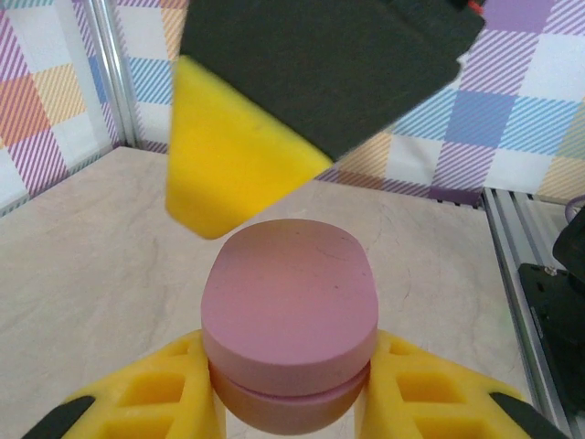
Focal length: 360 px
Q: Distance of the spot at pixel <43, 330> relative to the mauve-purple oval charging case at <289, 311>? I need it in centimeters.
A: 40.6cm
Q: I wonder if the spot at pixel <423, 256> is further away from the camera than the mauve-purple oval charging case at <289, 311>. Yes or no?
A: yes
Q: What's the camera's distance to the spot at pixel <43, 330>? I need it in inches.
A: 14.7in
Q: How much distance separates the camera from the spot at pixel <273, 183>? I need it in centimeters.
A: 7.4cm
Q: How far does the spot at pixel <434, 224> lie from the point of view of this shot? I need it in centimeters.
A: 54.9cm
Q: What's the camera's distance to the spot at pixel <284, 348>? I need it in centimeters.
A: 6.6cm
